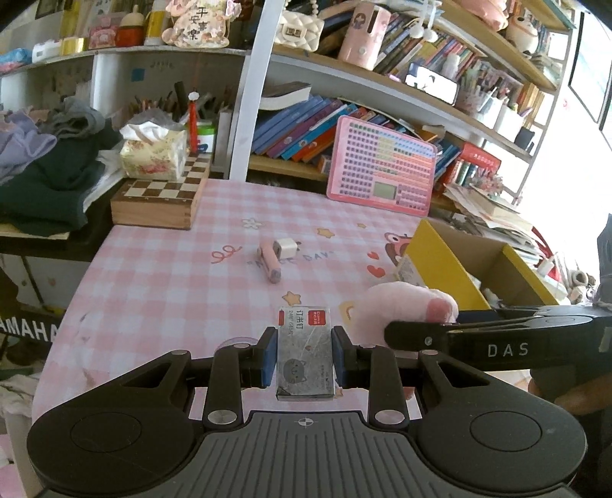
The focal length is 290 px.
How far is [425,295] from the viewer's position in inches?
6.98

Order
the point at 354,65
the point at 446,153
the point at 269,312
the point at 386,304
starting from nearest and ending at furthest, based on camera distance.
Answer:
1. the point at 386,304
2. the point at 269,312
3. the point at 354,65
4. the point at 446,153

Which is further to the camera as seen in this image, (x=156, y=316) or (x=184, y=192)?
(x=184, y=192)

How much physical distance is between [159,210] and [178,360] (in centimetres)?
40.0

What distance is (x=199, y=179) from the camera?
500 mm

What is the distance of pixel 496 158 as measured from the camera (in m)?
0.84

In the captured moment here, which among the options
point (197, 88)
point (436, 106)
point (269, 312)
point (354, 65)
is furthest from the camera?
point (197, 88)

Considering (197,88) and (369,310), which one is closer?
(369,310)

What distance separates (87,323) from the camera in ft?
0.84

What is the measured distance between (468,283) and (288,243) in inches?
10.53

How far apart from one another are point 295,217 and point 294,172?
7.16 inches

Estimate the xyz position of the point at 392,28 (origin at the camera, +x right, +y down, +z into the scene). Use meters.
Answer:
(0.219, -0.609, 0.524)

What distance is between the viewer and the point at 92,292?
0.29 m

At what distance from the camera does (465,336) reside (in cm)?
11.3

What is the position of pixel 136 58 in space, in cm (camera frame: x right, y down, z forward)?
(-53.3, -64.1, 59.4)

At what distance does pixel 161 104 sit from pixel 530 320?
2.999 feet

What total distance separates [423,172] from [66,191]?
2.769 feet

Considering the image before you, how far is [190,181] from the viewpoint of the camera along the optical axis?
0.48 m

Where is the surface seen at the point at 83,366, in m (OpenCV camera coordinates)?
(-0.234, 0.107, 0.215)

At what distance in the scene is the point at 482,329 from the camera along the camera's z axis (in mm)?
112

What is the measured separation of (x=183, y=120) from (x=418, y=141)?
0.63 metres

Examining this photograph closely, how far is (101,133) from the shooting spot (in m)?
0.43

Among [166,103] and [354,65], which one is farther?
[166,103]
